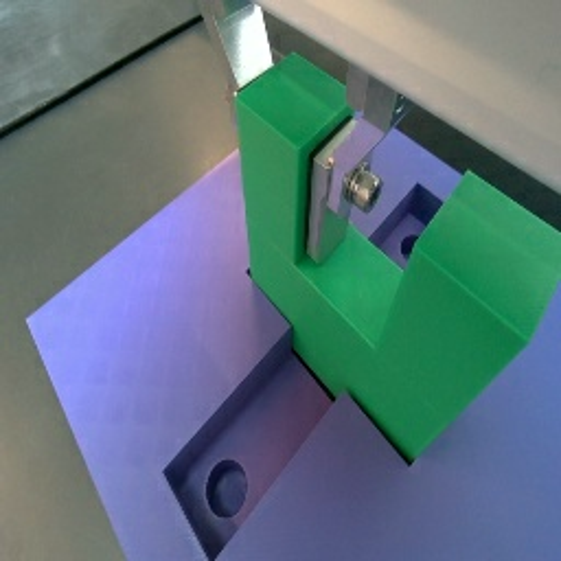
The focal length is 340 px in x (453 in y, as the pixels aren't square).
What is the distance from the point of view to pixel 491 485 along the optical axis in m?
0.134

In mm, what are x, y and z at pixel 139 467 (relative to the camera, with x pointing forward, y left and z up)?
(143, 57, -59)

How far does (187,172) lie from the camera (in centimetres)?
30.0

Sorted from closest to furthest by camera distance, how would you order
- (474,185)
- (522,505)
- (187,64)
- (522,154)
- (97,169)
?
(522,154) < (474,185) < (522,505) < (97,169) < (187,64)

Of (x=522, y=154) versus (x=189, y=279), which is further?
(x=189, y=279)

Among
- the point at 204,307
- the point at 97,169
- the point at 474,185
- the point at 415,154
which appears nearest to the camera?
the point at 474,185

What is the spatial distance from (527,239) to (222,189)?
0.162m

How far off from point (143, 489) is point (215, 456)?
3.5 cm

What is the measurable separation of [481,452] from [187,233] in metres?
0.165

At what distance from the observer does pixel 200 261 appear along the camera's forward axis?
18.9 cm

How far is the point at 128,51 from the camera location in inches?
14.96

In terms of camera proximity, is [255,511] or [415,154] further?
[415,154]

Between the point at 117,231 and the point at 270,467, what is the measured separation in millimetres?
193

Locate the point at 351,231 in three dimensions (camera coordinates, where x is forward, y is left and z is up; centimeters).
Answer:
(15.4, -3.5, 1.7)

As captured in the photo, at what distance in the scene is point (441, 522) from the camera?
12.9 centimetres

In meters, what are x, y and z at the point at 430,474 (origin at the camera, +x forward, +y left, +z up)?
(0.137, -0.063, -0.059)

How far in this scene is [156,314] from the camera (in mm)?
175

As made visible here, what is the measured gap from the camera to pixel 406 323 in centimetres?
10.8

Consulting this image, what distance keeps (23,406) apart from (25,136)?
0.222m

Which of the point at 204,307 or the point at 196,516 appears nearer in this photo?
the point at 196,516

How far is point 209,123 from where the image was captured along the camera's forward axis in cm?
32.9

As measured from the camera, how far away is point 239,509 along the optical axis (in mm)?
158

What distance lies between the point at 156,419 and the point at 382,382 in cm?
9.8
